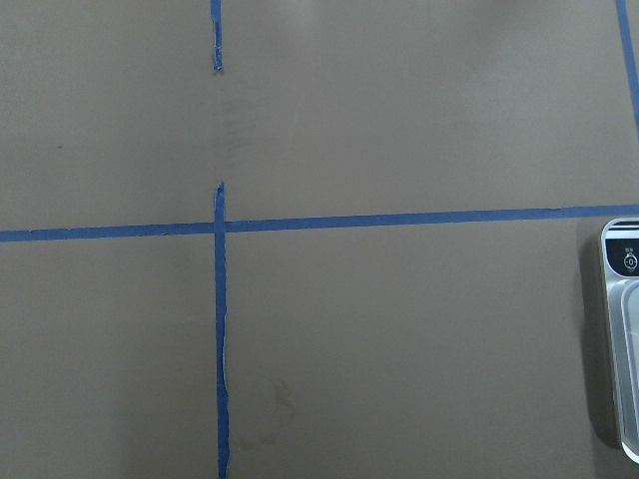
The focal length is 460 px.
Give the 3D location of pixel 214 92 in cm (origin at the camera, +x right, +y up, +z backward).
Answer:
(-9.8, 13.9, -43.1)

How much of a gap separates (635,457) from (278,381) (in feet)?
0.974

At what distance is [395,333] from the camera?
40.5 cm

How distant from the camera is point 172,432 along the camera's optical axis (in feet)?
1.276

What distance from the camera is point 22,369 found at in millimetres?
393

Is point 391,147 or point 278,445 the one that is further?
point 391,147

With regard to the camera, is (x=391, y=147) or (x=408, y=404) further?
(x=391, y=147)

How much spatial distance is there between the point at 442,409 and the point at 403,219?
0.552 feet

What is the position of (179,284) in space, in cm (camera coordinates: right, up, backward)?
(-12.3, -3.7, -40.6)

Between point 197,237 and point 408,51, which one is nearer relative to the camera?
point 197,237

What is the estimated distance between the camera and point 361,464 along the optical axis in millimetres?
389

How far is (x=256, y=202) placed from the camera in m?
0.418

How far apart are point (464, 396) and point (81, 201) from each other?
0.378 meters

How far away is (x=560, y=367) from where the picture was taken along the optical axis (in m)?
0.404

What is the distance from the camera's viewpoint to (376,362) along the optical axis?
0.401 m

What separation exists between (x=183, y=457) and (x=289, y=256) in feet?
0.621

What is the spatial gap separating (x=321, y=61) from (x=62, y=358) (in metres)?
0.352

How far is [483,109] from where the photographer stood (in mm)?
435

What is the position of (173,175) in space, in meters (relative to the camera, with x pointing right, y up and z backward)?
(-0.132, 0.061, -0.419)

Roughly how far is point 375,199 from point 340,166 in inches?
1.73

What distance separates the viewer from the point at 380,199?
0.421 m
